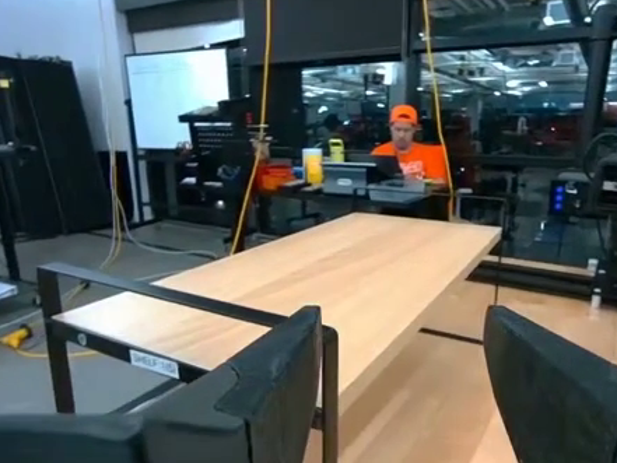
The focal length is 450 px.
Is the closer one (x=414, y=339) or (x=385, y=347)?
(x=385, y=347)

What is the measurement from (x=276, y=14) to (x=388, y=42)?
0.950 m

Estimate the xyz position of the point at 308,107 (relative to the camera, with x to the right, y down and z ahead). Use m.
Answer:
(0.010, -1.013, 3.742)

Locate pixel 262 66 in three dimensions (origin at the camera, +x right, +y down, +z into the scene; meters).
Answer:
(-0.356, -1.313, 3.697)

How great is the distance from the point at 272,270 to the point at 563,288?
53.7 cm

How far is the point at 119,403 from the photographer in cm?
195.7

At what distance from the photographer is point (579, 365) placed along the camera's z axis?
68 mm

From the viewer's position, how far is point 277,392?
0.069m

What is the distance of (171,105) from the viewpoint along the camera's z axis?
4.171 m

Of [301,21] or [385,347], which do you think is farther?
[301,21]

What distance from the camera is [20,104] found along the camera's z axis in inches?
169.36

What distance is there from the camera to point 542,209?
137.47 inches

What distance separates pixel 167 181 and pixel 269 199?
84.91 inches

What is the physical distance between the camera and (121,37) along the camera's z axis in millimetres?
4543

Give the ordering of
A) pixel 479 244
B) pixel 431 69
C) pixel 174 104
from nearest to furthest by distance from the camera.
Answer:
pixel 479 244
pixel 431 69
pixel 174 104

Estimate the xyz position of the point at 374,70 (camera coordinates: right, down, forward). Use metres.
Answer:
(0.509, -1.230, 3.456)

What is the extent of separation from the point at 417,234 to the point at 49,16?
5.069 m

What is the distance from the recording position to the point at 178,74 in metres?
4.080

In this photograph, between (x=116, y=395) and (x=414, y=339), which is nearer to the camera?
(x=414, y=339)

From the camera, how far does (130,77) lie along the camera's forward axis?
170.06 inches

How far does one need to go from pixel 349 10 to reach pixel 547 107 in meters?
1.669

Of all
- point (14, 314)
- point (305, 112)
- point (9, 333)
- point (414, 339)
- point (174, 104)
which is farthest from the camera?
point (174, 104)

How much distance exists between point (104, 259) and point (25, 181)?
124.0cm
